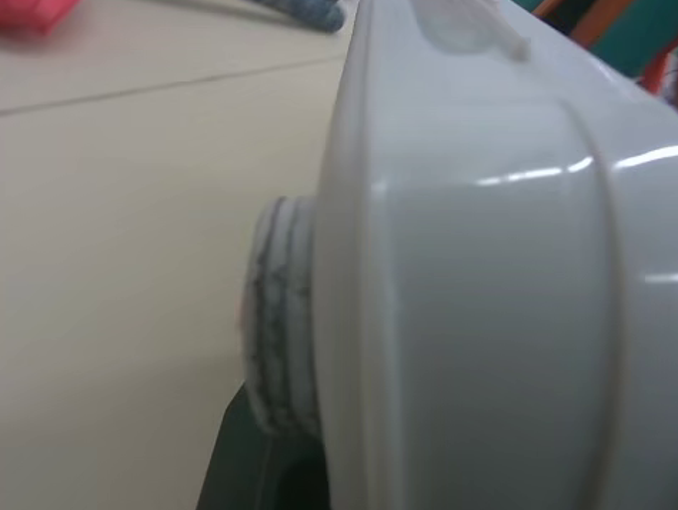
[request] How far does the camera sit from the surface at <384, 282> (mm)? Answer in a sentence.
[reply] In camera coordinates, the surface at <384, 282> has a depth of 51 millimeters.
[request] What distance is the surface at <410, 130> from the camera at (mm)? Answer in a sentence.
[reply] From the viewpoint of this photo, the surface at <410, 130> is 60 millimeters away.
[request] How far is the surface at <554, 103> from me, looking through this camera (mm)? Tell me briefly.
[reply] The depth at the surface at <554, 103> is 63 millimeters.
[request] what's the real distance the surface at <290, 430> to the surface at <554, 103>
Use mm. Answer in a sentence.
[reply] The straight-line distance between the surface at <290, 430> and the surface at <554, 103> is 47 millimeters.
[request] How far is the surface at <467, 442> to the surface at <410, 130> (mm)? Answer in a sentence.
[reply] Measured in 3D, the distance from the surface at <467, 442> to the surface at <410, 130> is 32 millimeters.
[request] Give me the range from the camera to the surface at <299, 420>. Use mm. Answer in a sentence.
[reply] Relative to the camera, the surface at <299, 420> sits at a depth of 58 millimeters.
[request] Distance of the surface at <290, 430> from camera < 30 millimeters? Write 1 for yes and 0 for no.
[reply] 0
